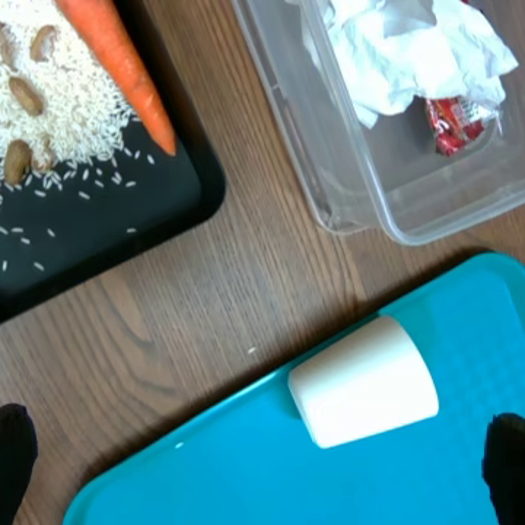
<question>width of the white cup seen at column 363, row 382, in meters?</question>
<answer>Around 0.091 meters</answer>
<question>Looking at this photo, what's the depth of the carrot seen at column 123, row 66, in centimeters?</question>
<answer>Around 28.3 centimeters</answer>
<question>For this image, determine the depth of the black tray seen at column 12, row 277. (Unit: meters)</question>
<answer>Around 0.305 meters</answer>
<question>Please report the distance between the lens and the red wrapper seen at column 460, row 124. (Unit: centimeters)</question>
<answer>Around 34.3 centimeters</answer>
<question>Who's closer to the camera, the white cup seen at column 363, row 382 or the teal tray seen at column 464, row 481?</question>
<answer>The white cup</answer>
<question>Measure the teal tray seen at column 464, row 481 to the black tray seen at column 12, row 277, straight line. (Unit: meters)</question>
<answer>Around 0.404 meters</answer>
